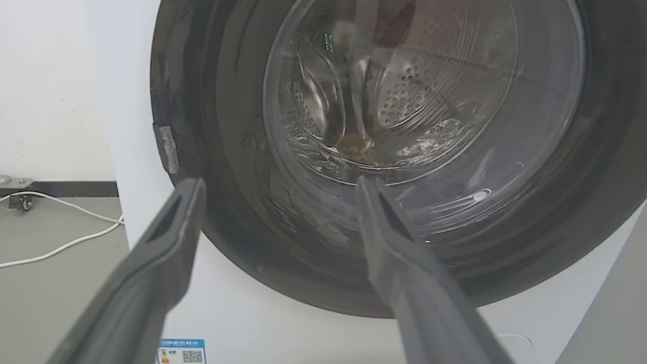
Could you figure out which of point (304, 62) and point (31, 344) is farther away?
I'd go with point (31, 344).
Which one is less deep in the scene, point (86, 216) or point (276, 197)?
Point (276, 197) sits closer.
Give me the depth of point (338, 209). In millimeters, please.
Approximately 444 mm.
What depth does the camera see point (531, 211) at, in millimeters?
About 437 mm from the camera.
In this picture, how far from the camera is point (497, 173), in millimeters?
Maybe 451 mm.
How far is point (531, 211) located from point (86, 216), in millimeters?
Around 1029 mm, point to point.
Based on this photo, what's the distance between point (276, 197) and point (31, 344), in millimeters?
Around 610 mm.
